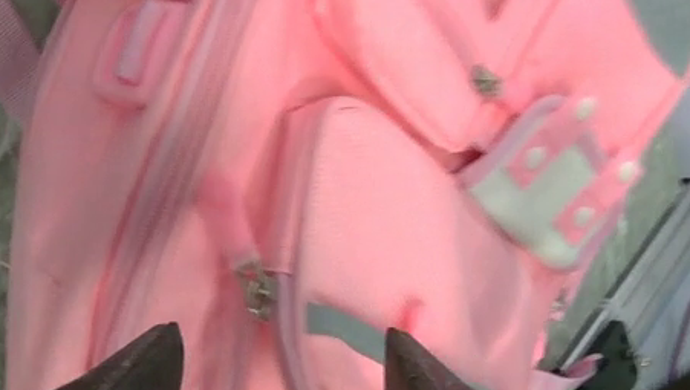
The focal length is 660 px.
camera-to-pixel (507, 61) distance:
11.9 in
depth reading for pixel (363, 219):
8.9 in
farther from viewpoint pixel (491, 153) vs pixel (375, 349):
Pixel (491, 153)
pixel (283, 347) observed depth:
7.5 in
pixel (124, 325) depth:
7.3 in
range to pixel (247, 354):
7.9 in
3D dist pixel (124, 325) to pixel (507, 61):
8.0 in
